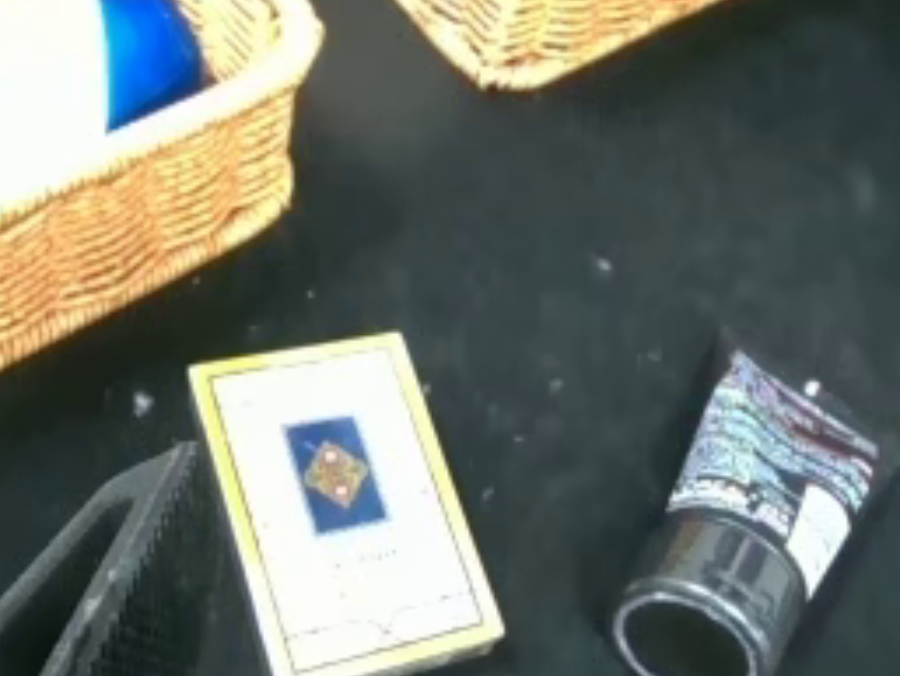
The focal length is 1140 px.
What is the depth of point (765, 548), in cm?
30.6
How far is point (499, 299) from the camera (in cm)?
36.2
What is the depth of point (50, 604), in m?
0.09
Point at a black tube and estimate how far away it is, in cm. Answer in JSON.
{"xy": [786, 471], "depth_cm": 33.2}
